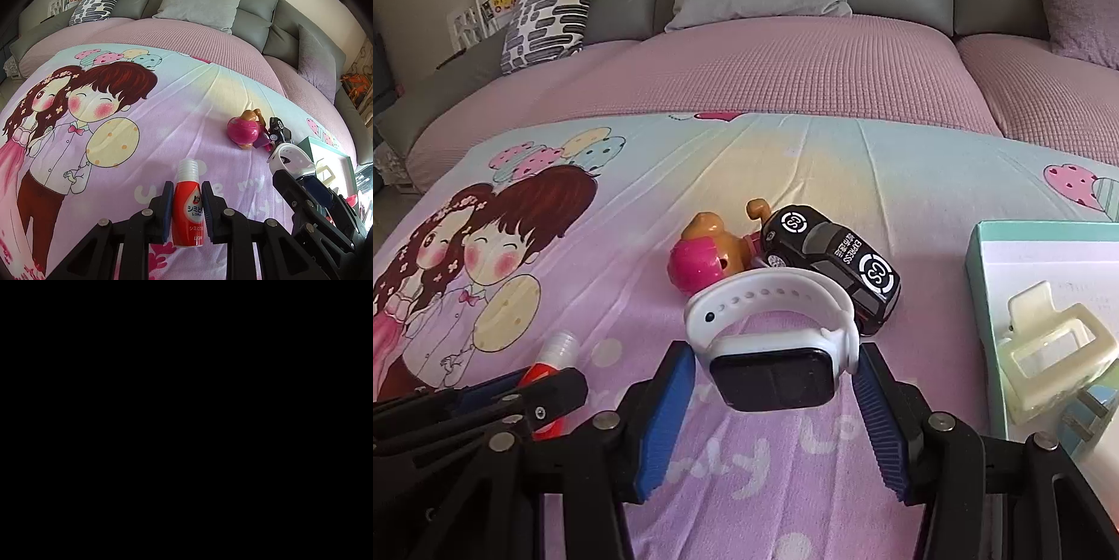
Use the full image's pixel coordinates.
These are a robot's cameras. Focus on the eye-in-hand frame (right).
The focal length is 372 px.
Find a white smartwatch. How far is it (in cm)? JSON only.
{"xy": [773, 379], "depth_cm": 10.5}
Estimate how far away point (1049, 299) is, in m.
0.129
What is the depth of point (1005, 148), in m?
0.260
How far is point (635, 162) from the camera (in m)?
0.300
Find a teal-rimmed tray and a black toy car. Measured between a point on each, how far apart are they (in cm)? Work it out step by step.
Teal-rimmed tray: at (981, 261), depth ≈ 15.3 cm
Black toy car: at (835, 261), depth ≈ 15.5 cm
Offset in the image plane ≈ 7.0 cm
Depth offset = 15.5 - 15.3 = 0.2 cm
Straight-line distance = √(offset in the image plane² + depth offset²) = √(7.0² + 0.2²) = 7.0 cm
